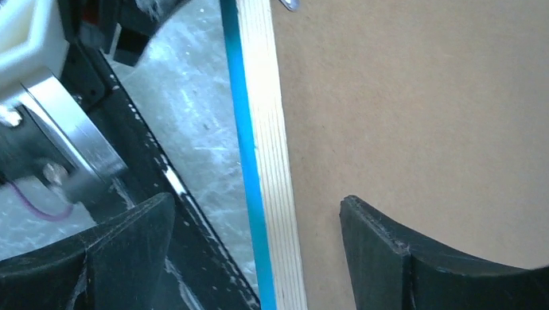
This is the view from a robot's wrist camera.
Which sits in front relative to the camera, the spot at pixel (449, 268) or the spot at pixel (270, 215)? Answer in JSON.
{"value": "spot at pixel (449, 268)"}
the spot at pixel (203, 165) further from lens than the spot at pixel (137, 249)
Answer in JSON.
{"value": true}
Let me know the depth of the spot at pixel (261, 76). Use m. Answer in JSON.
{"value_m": 0.126}
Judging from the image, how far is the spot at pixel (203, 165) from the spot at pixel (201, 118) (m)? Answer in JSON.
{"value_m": 0.050}
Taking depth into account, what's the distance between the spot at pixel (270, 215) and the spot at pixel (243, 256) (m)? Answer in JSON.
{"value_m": 0.263}
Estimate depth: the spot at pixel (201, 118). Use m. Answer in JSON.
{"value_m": 0.359}
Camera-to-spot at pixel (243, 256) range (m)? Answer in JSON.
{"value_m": 0.370}
